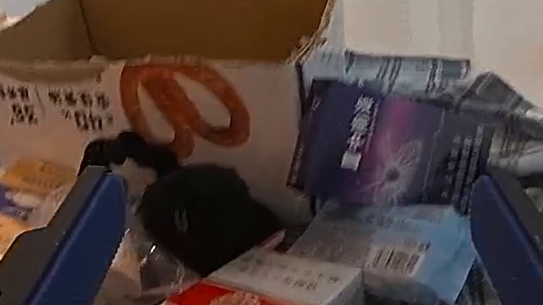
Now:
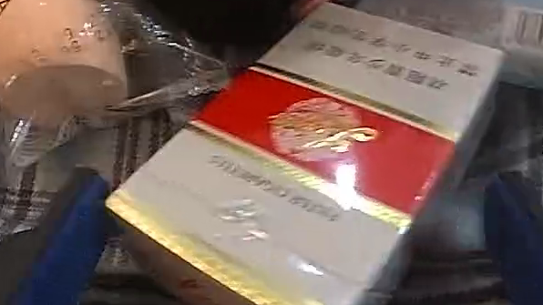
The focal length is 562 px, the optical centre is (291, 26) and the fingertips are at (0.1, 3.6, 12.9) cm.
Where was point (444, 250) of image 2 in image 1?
out of view
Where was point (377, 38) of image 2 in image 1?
[282, 265]
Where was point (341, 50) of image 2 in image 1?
[257, 271]
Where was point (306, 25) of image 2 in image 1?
[241, 258]
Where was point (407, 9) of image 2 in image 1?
[317, 248]
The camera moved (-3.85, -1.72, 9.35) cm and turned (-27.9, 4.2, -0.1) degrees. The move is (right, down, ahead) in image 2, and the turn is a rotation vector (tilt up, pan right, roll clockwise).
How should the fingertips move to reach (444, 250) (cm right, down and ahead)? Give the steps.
Match in image 1: out of view, so can't triangulate
Depth ≈ 12.1 cm
Right of the camera ≈ 3.6 cm
Down from the camera ≈ 5.3 cm
Offset = (right, down, depth) − fingertips = (3.6, 5.3, 12.1) − (0.1, 3.6, 12.9) = (3.5, 1.7, -0.8) cm
Would closing now pinch that exact spot? maybe
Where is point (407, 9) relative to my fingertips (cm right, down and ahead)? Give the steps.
Match in image 1: (317, 248)
Lens distortion: noticeable, but triangulation still works here
Without the rotation = (317, 248) rotated by (27.9, -4.2, 0.1) degrees = (274, -37)
Shift in x = 274 − 407 = -133 px
Pixels from centre = 274 − 291 = -17 px
Depth = (focal length × move right − pixels from centre × move ahead) ÷ shift = (562 × (-3.85) − (-17) × 9.35) ÷ (-133) = (-2163.7 − (-158.95)) ÷ (-133) = -2004.75 ÷ (-133) = 15.1 cm
Right of the camera = (x − centre x) × depth ÷ focal length = (407 − 291) × 15.1 ÷ 562 = 3.1 cm
Down from the camera = (y − centre y) × depth ÷ focal length = (9 − 26) × 15.1 ÷ 562 = -0.5 cm
Offset = (right, down, depth) − fingertips = (3.1, -0.5, 15.1) − (0.1, 3.6, 12.9) = (3.0, -4.1, 2.2) cm
Would closing now pinch that exact spot? no
